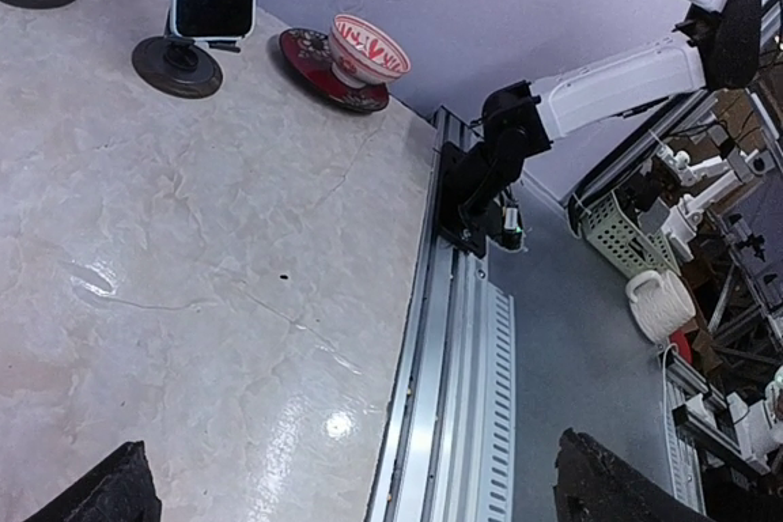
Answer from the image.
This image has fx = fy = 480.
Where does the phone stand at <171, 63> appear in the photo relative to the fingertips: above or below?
above
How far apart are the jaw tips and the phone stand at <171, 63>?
roughly 41.6 cm
